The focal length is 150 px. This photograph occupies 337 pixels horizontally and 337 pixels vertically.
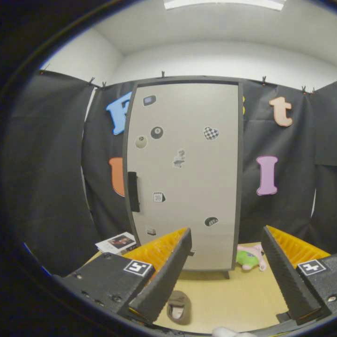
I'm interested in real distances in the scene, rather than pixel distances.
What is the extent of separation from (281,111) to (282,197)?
2.465 feet

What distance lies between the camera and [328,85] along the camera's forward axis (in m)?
0.484

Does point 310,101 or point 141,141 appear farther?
point 310,101

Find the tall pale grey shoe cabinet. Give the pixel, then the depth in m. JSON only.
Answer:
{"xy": [184, 177], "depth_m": 0.467}

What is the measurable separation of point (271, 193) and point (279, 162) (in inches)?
10.44

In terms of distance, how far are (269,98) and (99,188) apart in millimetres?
1487

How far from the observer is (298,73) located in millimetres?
750

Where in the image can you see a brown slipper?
[178, 307]

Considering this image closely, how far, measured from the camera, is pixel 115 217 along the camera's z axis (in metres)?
1.072

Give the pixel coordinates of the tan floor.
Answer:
(237,294)

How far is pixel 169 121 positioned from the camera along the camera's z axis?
46.6 cm

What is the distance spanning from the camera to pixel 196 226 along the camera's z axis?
1.556ft

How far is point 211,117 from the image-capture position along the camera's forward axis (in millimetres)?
433

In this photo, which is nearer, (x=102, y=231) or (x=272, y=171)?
(x=272, y=171)

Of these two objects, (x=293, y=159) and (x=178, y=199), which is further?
(x=293, y=159)

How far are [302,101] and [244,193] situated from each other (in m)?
1.001

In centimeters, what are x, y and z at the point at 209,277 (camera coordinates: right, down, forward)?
(13.8, 59.9, 54.5)

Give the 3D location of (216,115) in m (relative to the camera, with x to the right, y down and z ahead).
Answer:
(0.137, -0.191, 0.429)

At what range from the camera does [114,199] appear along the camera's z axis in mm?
1072

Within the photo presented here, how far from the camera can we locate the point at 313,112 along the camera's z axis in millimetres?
733
